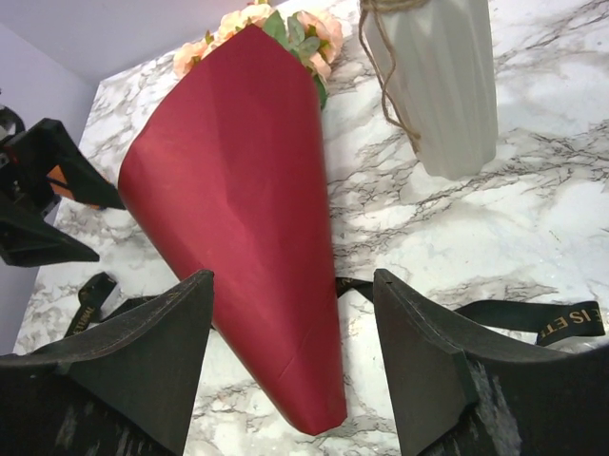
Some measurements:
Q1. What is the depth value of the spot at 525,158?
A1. 14.2 inches

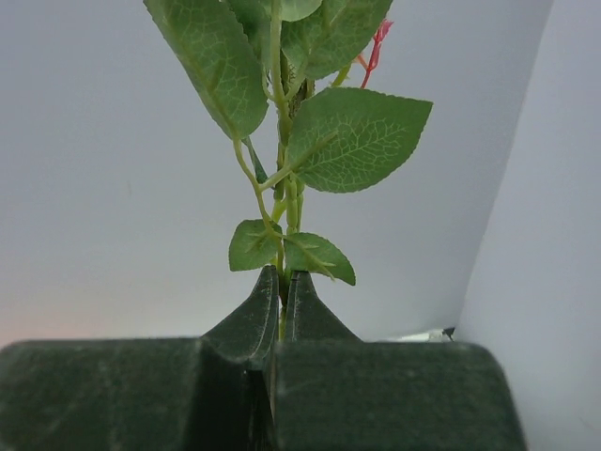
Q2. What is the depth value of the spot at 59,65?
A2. 14.8 inches

